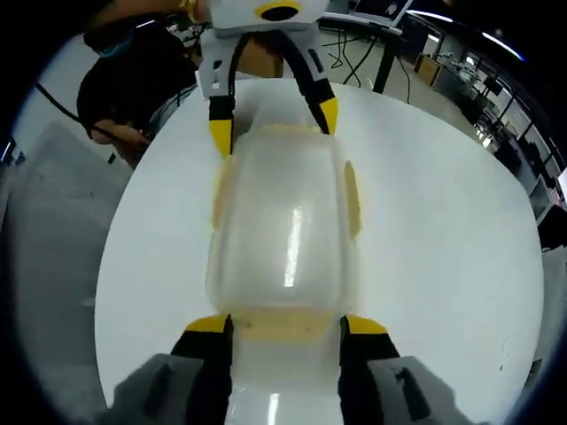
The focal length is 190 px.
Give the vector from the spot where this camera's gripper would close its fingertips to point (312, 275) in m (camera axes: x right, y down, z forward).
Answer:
(0.008, -0.021, 0.003)

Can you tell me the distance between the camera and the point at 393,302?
125 mm

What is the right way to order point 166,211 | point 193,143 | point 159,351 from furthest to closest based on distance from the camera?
point 193,143 > point 166,211 > point 159,351

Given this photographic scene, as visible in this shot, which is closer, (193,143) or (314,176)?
(314,176)

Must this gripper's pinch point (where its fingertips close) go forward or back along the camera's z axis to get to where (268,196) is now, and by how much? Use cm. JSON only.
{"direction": "forward", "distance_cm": 2.1}

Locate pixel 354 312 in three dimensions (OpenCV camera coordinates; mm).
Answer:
(52, 64, 123)

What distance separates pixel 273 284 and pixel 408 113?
1.166 feet

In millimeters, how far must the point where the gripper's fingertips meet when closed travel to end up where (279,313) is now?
19

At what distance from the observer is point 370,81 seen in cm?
156.3

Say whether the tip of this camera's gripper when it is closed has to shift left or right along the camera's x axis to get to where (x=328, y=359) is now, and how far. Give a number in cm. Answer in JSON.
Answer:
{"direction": "right", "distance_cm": 2.0}

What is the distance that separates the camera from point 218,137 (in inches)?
5.80

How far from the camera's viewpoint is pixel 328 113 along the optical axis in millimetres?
156

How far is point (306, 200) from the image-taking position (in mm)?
148

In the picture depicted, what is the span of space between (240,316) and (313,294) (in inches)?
2.08

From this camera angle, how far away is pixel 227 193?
0.490ft

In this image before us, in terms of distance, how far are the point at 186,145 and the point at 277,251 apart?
17.6 cm

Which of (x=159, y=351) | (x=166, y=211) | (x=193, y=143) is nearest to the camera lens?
(x=159, y=351)

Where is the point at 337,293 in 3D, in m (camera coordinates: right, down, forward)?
(0.038, 0.048, 0.127)

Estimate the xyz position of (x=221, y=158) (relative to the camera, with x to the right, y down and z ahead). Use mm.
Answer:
(-67, -74, 180)

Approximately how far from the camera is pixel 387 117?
0.722ft

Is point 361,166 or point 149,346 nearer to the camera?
point 149,346

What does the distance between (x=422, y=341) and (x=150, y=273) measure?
0.825 ft

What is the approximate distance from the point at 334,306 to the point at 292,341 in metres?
0.04

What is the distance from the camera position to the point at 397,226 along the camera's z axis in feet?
0.49

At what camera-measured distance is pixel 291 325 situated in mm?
115

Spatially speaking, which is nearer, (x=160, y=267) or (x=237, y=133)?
(x=160, y=267)

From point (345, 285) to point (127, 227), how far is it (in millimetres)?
223
